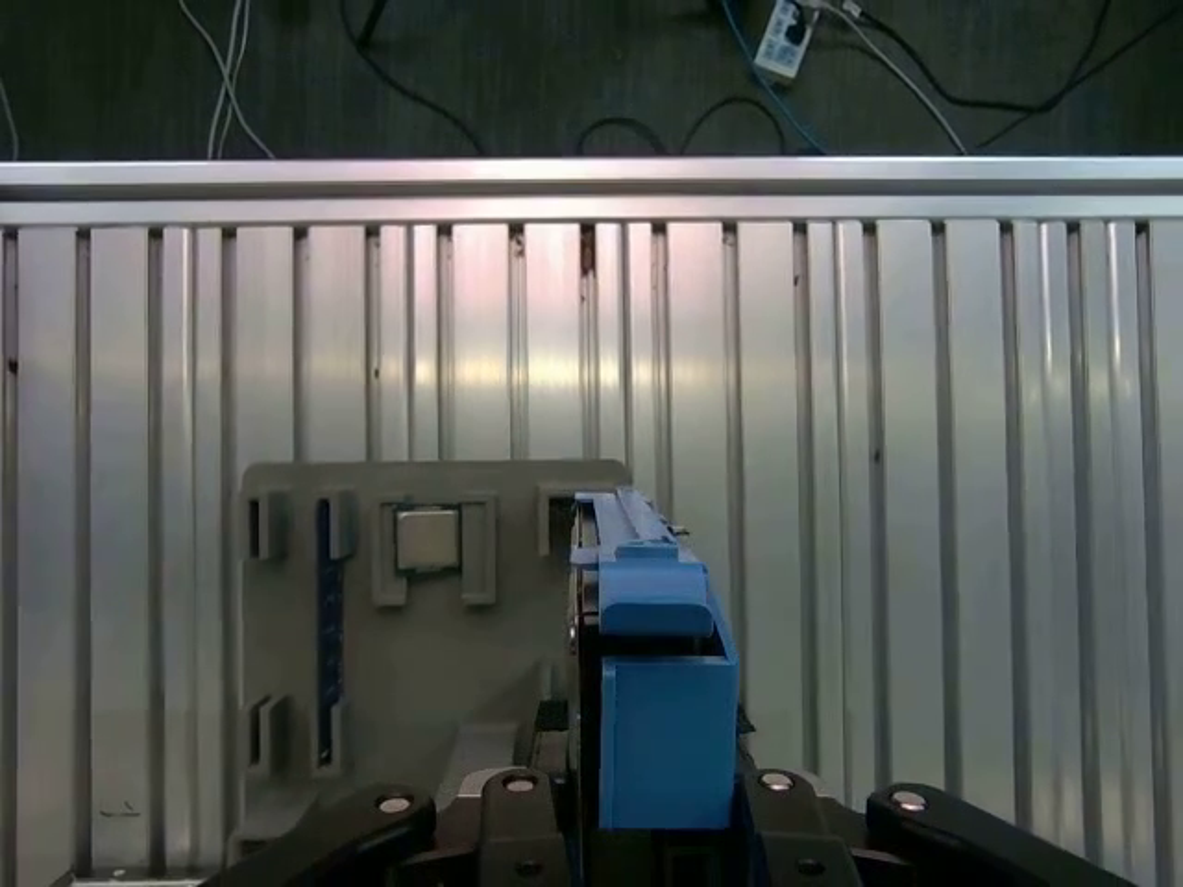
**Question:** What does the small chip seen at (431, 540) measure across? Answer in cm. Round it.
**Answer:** 3

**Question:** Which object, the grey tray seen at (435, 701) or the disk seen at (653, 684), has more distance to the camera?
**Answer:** grey tray

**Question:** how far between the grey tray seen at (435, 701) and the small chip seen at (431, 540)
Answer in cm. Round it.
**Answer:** 9

